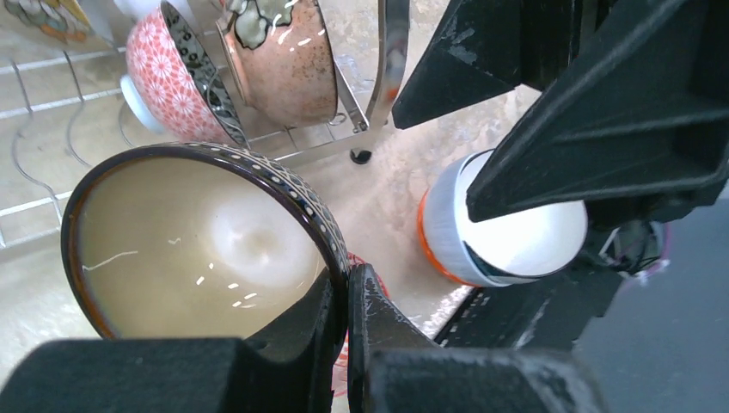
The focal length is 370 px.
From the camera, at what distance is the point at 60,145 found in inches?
13.33

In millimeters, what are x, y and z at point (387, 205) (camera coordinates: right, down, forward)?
(18, -5, 394)

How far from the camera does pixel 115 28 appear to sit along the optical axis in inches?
12.24

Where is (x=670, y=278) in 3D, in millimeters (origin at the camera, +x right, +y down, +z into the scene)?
(362, 82, 439)

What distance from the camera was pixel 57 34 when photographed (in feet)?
0.91

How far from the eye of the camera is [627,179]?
124 millimetres

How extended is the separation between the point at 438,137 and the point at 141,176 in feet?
1.15

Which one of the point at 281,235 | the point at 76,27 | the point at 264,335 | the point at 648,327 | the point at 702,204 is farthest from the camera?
the point at 648,327

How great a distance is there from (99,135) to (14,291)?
0.15 meters

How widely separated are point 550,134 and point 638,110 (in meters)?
0.03

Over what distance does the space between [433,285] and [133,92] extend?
30.8 centimetres

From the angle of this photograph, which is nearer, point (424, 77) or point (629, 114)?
point (629, 114)

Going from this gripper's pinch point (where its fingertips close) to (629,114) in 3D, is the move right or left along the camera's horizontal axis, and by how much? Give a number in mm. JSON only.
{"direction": "right", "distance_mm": 89}

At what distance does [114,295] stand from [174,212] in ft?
0.13

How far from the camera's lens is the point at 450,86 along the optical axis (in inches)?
7.88

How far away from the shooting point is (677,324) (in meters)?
0.42

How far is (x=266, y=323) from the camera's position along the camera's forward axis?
15.9 centimetres

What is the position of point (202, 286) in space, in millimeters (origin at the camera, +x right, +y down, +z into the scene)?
(-73, 33, 160)

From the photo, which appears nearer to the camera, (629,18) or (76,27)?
(629,18)

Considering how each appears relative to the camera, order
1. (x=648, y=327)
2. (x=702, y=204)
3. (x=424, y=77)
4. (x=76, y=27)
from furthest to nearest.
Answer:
(x=648, y=327) > (x=702, y=204) > (x=76, y=27) > (x=424, y=77)

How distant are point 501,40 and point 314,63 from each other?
126 mm

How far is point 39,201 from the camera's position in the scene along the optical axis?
321mm

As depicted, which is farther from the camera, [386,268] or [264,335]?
[386,268]

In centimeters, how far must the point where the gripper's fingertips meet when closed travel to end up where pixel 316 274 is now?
1.4

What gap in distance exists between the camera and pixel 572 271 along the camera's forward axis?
412 mm

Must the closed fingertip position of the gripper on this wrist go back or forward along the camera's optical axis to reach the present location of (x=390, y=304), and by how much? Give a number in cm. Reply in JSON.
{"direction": "back", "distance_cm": 4.4}

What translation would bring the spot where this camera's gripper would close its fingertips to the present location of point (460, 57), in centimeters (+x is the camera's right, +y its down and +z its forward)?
(5.5, -10.5, 4.5)
